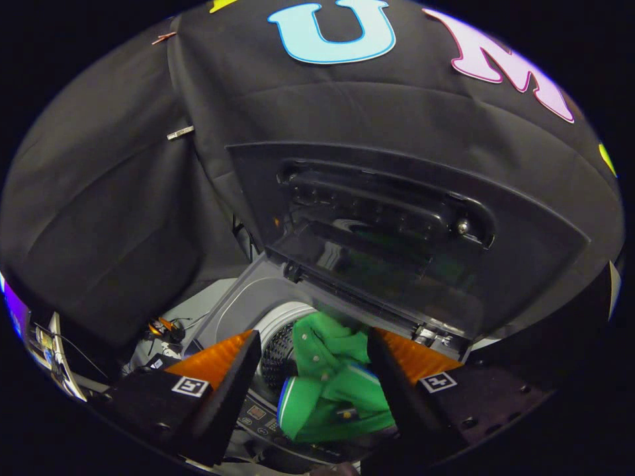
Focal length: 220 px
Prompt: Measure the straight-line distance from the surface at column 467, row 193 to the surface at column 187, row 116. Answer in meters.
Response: 0.909

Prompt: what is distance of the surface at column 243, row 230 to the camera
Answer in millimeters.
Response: 1092

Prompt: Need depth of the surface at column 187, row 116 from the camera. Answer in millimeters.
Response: 584

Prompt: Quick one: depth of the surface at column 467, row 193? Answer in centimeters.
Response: 10.3

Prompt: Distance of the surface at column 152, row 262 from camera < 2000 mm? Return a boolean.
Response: True

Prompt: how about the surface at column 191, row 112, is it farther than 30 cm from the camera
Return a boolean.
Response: True

